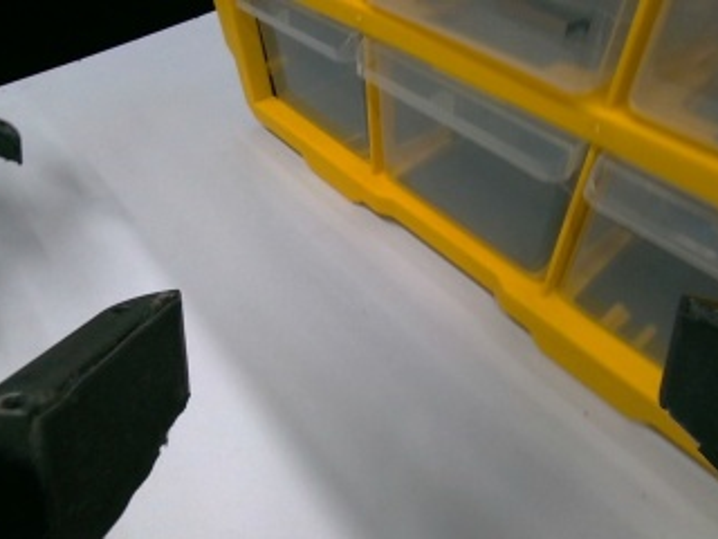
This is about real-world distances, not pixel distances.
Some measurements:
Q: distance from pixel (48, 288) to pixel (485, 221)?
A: 24.6 centimetres
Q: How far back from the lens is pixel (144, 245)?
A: 29.8 centimetres
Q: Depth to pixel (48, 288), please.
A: 28.3 centimetres
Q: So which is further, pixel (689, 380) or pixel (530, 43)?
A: pixel (530, 43)
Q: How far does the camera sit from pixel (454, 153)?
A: 22.1 centimetres
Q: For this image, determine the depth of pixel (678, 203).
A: 14.4 centimetres
